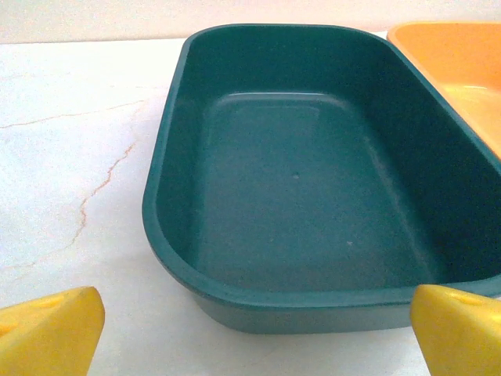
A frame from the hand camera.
### aim check on the teal tray at [318, 186], tolerance 2.4 cm
Return a boolean.
False

### The orange tray at [456, 55], left or right of the fingertips, and how much? Give it in cm. A rough figure will do.
20 cm right

### What's the forward offset of the orange tray at [456, 55] from the fingertips along the tool axis? Give it in cm. A rough figure will do.
26 cm

### How far forward along the gripper's axis does the teal tray at [318, 186] sit relative to the gripper's fingertips? Give it in cm. A rough figure will do.
13 cm

